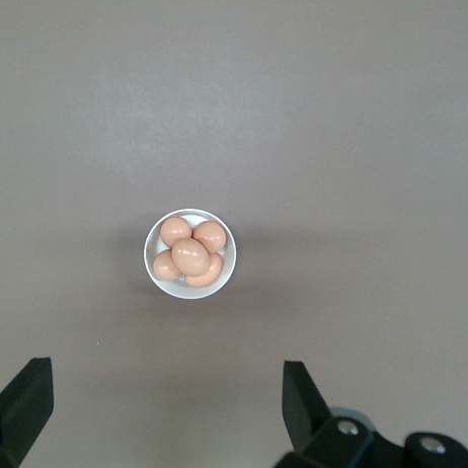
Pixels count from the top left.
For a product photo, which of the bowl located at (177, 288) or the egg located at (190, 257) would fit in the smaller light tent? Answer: the egg
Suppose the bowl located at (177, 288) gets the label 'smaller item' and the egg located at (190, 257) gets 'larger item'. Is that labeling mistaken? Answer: yes
